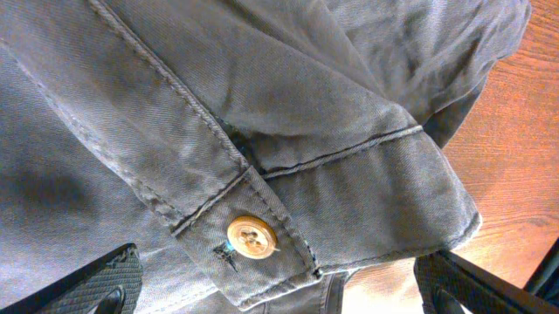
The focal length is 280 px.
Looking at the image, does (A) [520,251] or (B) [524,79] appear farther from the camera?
(A) [520,251]

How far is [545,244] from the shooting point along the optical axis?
1.259 ft

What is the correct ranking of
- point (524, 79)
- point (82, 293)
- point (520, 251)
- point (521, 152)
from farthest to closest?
point (520, 251) > point (521, 152) > point (524, 79) > point (82, 293)

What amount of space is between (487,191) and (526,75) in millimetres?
112

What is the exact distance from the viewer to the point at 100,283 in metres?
0.074

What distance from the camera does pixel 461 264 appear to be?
7.4 cm

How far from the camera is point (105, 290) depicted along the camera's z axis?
0.076 metres

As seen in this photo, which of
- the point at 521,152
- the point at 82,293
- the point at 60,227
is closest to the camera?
the point at 82,293

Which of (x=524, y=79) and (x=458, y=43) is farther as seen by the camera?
(x=524, y=79)

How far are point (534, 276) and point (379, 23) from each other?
490 mm

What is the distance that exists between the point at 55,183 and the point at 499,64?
28.6 centimetres

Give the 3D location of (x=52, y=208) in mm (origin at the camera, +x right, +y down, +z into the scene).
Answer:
(-85, 19, 105)

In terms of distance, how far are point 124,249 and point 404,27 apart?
15.1 centimetres

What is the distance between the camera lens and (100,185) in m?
0.112

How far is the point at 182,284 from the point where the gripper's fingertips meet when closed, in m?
0.064

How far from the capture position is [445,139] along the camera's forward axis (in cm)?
16.9

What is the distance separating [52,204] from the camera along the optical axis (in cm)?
10.5

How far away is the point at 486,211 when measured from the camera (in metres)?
0.292

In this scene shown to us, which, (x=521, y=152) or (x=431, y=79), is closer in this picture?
(x=431, y=79)

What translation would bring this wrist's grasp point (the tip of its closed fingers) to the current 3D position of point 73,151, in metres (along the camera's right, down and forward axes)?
(-0.076, -0.036, 0.010)

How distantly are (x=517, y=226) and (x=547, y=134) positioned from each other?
0.119 metres

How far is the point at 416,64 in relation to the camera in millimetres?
148

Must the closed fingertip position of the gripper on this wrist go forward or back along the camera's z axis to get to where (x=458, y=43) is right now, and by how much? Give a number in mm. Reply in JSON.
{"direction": "forward", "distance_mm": 45}

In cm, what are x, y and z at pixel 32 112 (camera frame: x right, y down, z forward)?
(-8.4, -1.5, 9.6)

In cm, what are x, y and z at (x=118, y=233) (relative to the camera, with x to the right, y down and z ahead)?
(-6.8, 3.2, 11.8)

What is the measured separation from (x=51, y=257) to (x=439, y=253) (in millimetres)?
136

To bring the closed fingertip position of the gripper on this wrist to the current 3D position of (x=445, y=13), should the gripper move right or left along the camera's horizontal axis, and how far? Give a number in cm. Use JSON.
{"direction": "right", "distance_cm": 7.9}
